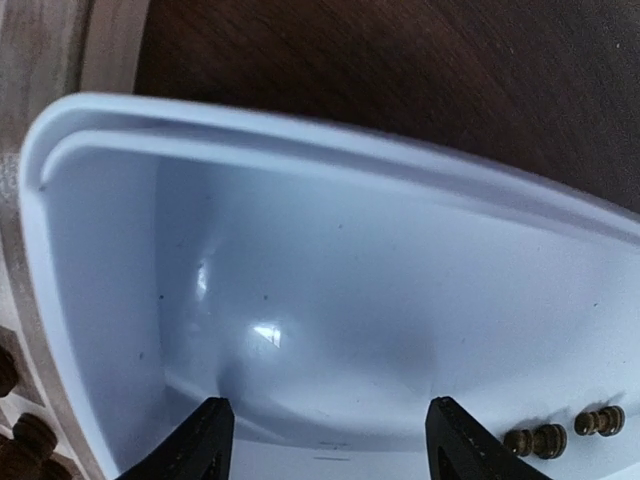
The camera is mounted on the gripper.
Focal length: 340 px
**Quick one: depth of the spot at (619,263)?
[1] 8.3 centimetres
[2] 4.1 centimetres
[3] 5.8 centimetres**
[1]

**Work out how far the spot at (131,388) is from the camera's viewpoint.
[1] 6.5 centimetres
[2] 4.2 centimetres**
[1]

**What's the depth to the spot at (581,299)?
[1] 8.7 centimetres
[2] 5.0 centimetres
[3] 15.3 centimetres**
[1]

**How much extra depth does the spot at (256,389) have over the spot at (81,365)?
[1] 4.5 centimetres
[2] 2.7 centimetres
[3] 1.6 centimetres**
[1]

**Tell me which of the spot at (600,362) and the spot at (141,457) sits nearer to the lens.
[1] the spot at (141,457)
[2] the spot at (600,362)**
[1]

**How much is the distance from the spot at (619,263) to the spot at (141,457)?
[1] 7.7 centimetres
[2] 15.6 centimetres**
[2]

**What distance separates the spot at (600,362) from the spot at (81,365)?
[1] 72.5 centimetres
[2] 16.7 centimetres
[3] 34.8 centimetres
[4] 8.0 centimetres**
[2]

